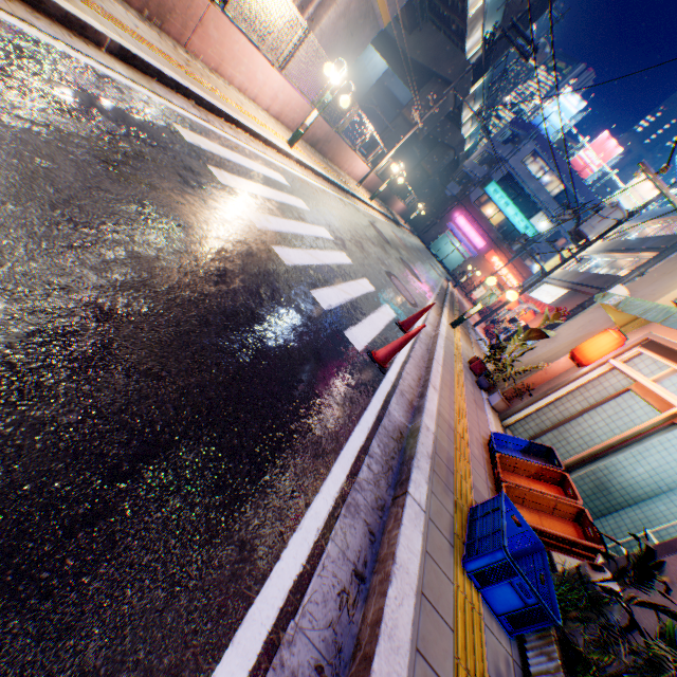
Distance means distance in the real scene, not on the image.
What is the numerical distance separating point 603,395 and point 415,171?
3488 cm

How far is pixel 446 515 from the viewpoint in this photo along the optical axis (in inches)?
122

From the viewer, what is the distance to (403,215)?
35.9m

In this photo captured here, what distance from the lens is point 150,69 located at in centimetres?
494

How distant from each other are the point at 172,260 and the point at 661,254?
19389 mm

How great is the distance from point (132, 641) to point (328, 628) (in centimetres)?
100

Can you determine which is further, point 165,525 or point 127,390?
point 127,390

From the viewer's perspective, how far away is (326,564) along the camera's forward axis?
204 cm

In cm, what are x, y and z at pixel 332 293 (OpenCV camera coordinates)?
(-9, -69, 523)

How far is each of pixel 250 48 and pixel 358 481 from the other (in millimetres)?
9857

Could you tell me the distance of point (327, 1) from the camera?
10859 millimetres

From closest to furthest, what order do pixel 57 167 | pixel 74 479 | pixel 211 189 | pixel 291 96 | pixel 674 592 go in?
pixel 74 479
pixel 57 167
pixel 674 592
pixel 211 189
pixel 291 96

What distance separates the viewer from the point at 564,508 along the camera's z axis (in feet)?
13.5

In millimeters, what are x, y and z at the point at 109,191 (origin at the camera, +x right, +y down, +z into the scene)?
(-1845, -1180, 2727)

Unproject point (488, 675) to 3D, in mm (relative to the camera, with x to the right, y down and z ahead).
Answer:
(968, 2179, 2189)

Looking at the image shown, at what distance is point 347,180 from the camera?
1656cm

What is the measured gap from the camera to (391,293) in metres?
8.61

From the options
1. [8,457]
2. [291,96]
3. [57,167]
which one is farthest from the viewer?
[291,96]

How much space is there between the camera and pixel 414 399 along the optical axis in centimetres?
494

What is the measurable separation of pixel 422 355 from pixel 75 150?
597 cm

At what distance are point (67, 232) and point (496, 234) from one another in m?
43.4

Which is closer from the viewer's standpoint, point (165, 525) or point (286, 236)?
point (165, 525)

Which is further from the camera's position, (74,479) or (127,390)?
(127,390)
